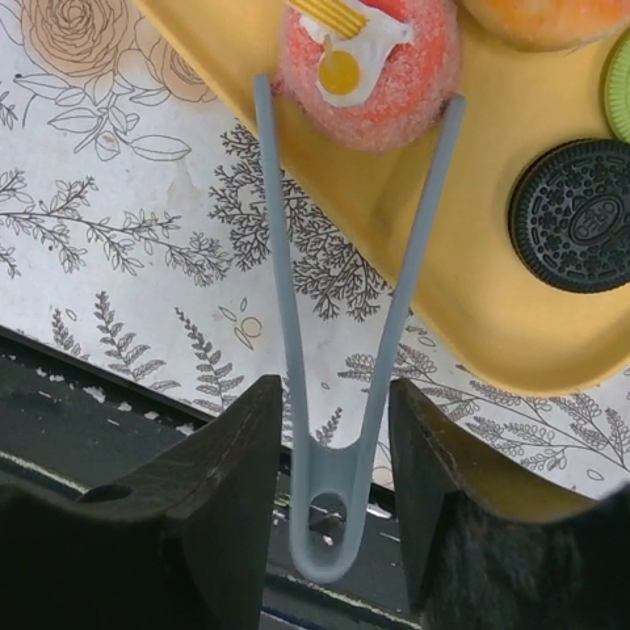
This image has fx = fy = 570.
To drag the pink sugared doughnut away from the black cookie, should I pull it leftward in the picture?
yes
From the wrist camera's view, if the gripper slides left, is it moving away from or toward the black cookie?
away from
